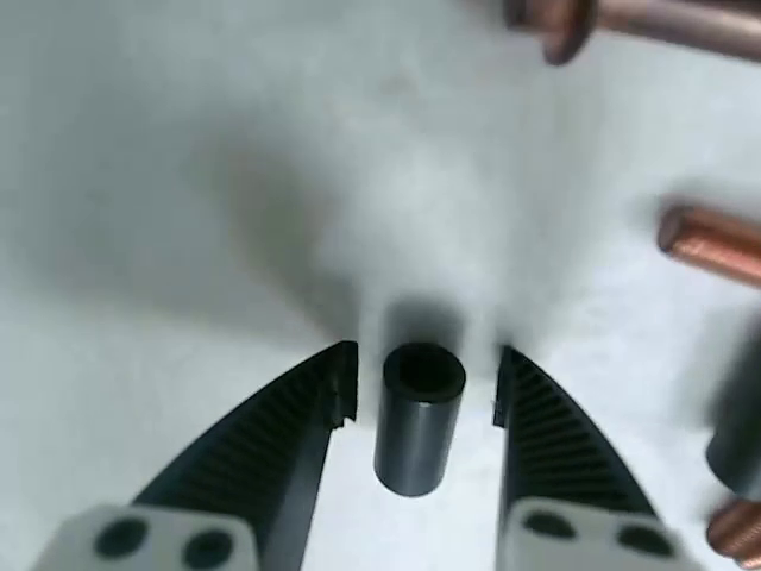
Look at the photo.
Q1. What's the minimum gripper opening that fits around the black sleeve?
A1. 1.9 cm

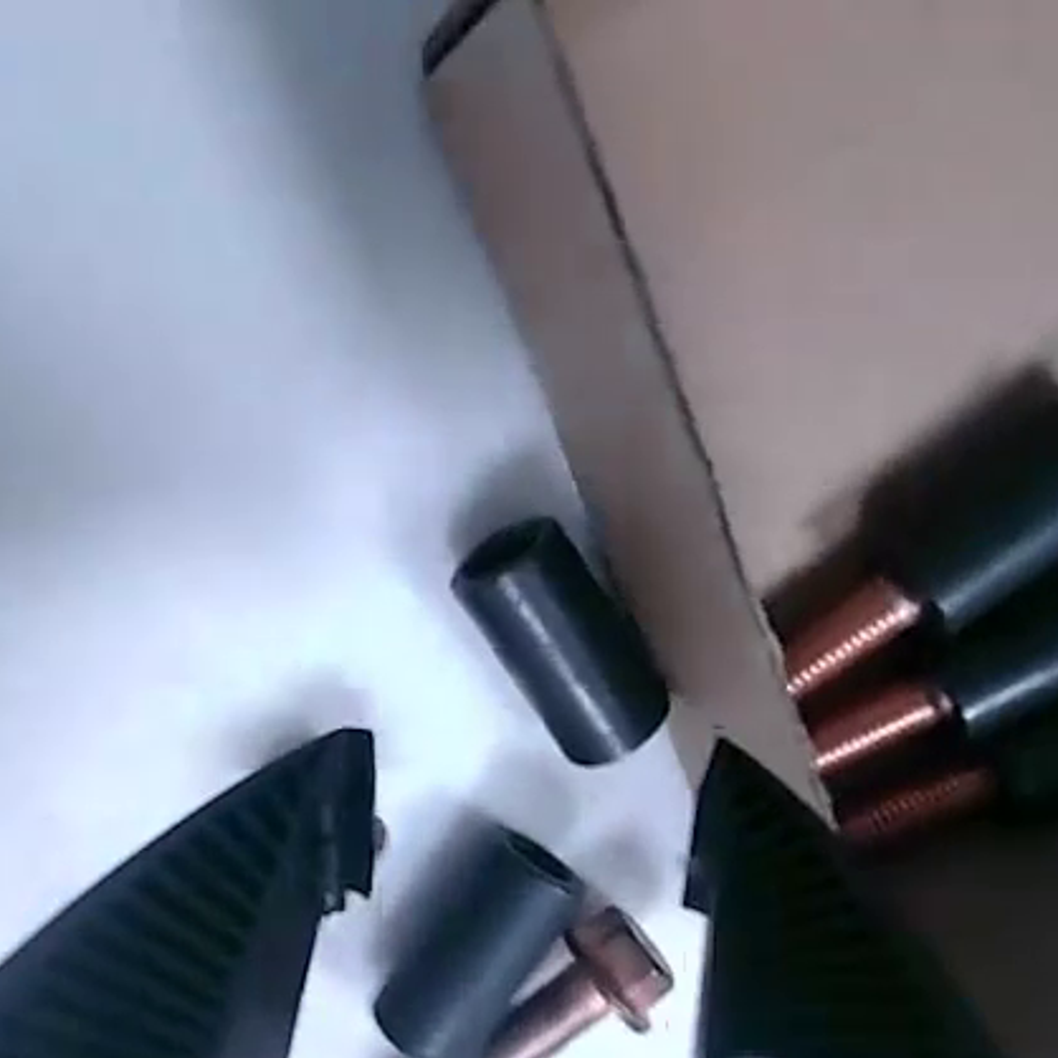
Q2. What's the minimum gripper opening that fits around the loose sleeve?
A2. 1.8 cm

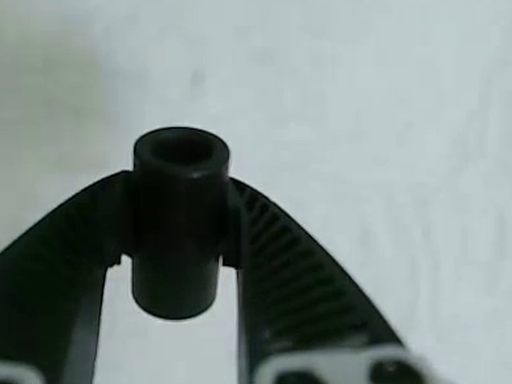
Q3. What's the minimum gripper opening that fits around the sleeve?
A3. 2.1 cm

